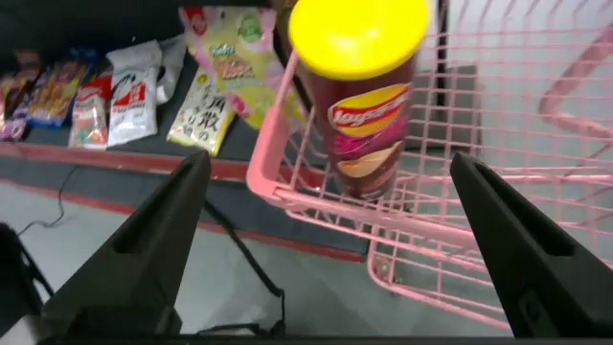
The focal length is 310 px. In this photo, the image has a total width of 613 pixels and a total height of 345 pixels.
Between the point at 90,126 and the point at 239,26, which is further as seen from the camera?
the point at 90,126

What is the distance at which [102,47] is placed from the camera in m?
0.816

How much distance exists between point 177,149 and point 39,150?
0.480 meters

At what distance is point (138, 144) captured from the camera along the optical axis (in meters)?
0.649

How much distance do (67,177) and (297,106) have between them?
4.378 ft

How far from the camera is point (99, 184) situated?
4.141 feet

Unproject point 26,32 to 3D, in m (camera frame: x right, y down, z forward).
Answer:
(-0.786, -0.406, 0.891)

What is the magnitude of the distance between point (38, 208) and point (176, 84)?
4.147 ft

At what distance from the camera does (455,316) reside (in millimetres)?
779

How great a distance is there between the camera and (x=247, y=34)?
38.5cm

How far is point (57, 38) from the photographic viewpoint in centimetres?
86.8

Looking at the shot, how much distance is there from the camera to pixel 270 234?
35.88 inches

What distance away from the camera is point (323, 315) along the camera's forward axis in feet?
2.965

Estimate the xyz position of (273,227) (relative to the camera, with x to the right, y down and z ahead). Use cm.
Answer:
(-9.2, 15.1, 91.2)

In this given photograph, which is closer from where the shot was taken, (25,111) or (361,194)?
(361,194)

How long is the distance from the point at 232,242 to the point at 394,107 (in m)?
0.964

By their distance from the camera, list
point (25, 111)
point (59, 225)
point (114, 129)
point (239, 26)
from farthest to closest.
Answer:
1. point (59, 225)
2. point (25, 111)
3. point (114, 129)
4. point (239, 26)

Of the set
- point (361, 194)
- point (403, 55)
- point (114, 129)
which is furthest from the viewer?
point (114, 129)

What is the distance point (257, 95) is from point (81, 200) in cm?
121.7

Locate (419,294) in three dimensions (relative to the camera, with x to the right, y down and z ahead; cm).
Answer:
(26.0, 27.2, 72.2)

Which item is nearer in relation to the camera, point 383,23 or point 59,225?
point 383,23

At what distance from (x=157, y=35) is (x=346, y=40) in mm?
743

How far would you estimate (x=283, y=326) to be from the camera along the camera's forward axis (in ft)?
2.922
